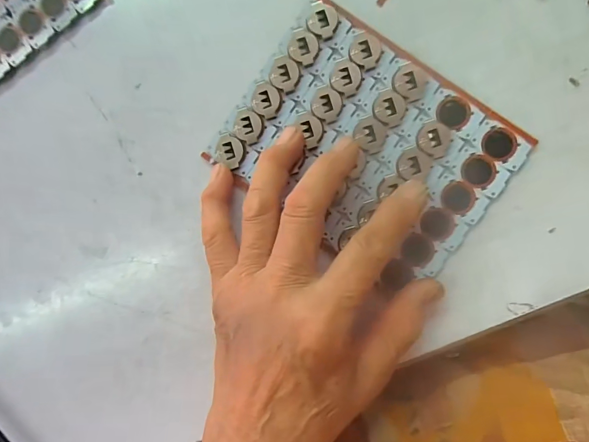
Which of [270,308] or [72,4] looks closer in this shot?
[270,308]

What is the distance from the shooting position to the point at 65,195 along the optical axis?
244mm

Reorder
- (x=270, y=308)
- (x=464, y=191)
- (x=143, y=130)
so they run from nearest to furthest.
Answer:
(x=270, y=308)
(x=464, y=191)
(x=143, y=130)

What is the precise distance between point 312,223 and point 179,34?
5.92 inches

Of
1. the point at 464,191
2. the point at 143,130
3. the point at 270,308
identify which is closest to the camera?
the point at 270,308

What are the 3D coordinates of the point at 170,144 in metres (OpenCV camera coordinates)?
(-0.076, -0.046, 0.233)

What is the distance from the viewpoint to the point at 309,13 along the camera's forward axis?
0.223 metres

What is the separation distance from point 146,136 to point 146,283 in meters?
0.091

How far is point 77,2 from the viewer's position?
23.9 cm

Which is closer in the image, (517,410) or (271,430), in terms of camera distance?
(271,430)

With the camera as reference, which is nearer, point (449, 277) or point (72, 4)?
point (449, 277)

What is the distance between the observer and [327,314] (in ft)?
0.540

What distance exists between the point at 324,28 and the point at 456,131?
0.095 metres

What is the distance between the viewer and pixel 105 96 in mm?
242

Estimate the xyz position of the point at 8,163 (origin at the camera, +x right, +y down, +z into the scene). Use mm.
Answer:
(-188, -37, 248)

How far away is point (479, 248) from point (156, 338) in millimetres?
199

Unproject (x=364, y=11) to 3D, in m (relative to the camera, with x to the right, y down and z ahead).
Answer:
(0.040, -0.121, 0.224)

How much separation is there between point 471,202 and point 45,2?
286mm

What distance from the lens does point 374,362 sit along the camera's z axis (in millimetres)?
190

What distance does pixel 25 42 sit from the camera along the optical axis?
243mm

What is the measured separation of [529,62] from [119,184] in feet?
0.819

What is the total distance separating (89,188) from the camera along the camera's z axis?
24.2cm

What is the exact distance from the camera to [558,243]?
0.699 feet
